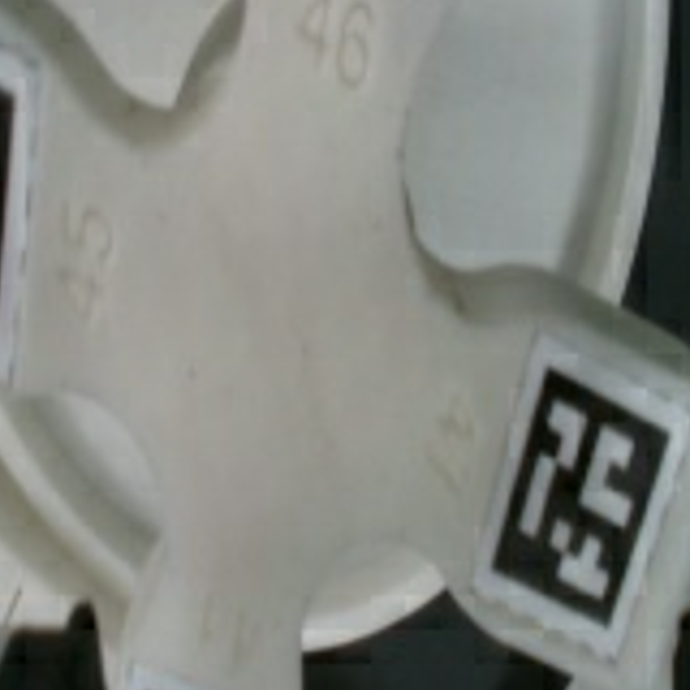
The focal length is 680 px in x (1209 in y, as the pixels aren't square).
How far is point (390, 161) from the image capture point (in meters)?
0.084

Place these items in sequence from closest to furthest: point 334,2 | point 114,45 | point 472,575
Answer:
point 334,2, point 472,575, point 114,45

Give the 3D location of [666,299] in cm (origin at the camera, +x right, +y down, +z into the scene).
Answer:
(10.0, -0.8, 21.4)

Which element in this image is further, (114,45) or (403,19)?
(114,45)

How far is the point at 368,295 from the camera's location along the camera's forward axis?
88mm

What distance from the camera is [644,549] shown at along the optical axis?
0.100m

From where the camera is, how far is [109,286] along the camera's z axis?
0.279ft

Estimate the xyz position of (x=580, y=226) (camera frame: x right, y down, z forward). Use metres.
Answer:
(0.069, -0.020, 0.199)

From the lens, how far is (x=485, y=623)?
10.2 cm

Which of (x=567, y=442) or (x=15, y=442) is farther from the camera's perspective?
(x=15, y=442)

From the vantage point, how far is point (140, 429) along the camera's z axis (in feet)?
0.296

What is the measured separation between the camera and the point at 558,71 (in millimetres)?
190

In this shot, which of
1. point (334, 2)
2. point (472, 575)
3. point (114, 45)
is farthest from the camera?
point (114, 45)

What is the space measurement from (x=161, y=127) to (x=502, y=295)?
46mm

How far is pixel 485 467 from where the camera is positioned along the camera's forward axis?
0.312 ft

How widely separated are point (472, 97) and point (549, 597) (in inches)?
4.27

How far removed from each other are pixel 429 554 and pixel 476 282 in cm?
2.3

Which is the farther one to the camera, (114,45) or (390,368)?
(114,45)

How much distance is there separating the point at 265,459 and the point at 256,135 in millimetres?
25

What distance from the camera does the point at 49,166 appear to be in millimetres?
81

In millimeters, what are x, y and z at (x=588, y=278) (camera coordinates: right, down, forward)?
(71, -11, 199)

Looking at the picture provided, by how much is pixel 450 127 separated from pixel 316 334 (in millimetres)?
115
